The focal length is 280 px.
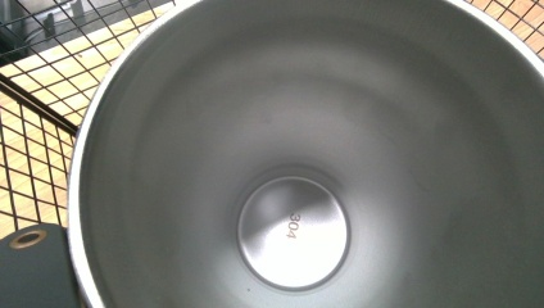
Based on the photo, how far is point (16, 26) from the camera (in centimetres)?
112.6

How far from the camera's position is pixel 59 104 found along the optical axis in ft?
0.802

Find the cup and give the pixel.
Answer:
(295, 161)

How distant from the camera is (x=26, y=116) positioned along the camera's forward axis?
9.58 inches

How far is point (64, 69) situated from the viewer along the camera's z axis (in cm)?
26.2
